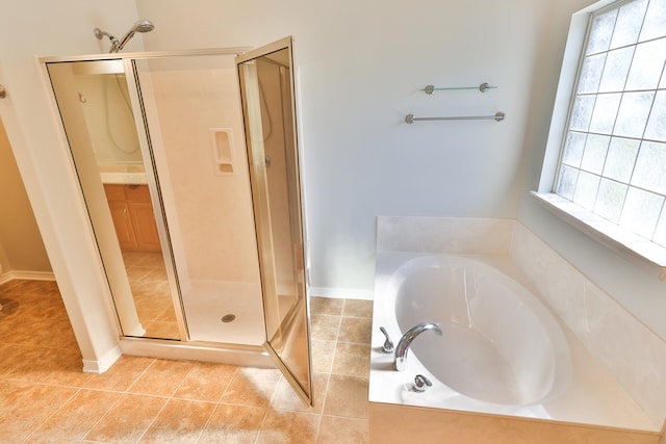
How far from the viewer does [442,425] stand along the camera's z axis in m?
1.24

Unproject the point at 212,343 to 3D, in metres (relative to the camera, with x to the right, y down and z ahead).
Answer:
(-0.77, 0.78, 2.08)

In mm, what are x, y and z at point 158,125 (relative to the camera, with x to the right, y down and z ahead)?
(-1319, -732, 2469)

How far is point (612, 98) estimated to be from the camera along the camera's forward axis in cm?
151

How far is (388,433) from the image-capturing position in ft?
4.22

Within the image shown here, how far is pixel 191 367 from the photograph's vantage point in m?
2.04

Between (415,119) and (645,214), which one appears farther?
(415,119)

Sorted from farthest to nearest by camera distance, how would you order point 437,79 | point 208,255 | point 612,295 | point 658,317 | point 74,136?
point 208,255 > point 437,79 > point 74,136 > point 612,295 > point 658,317

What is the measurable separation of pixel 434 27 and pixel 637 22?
988 millimetres

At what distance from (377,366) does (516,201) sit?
1607 millimetres

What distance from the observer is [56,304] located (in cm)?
269

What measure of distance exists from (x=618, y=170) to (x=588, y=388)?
0.95 m

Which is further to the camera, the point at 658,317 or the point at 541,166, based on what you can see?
the point at 541,166

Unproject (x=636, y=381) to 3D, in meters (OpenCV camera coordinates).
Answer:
(1.13, 0.59, 1.21)

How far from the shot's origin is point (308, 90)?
2258 millimetres

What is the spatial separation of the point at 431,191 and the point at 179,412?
2.06 m

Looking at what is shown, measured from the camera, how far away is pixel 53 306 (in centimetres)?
266

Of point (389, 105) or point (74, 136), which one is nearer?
point (74, 136)

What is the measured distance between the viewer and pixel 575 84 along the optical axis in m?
1.76

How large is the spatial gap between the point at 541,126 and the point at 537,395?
4.96ft

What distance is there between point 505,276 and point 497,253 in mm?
334

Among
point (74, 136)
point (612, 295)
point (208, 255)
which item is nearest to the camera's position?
point (612, 295)

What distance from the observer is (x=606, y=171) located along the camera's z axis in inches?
60.7
